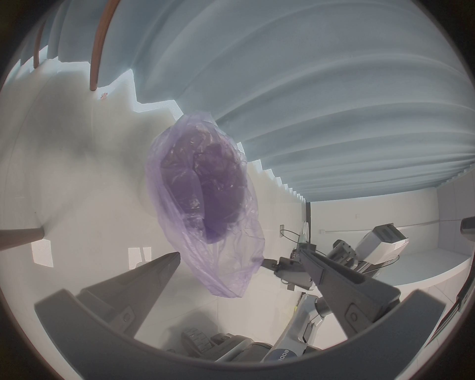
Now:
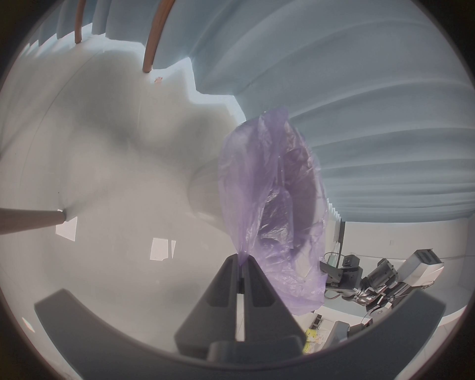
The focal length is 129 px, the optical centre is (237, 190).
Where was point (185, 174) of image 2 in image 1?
[135, 178]
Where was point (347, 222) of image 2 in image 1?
[312, 202]
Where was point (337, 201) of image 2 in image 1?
[296, 185]
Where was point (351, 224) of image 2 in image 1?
[316, 203]
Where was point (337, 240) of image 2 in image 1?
[305, 220]
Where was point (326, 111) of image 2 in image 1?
[260, 104]
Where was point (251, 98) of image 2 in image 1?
[190, 101]
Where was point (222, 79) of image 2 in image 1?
[159, 88]
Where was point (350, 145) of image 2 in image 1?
[290, 132]
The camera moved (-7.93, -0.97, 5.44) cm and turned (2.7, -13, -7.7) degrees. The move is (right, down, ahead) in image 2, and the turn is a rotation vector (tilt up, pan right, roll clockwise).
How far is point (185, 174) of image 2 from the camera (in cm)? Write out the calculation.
Same point in image 1: (135, 178)
Lens distortion: too large to triangulate
Estimated depth ≈ 32.3 cm
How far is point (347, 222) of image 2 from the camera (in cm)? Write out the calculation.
Same point in image 1: (312, 202)
Lens distortion: too large to triangulate
Estimated depth ≈ 178.9 cm
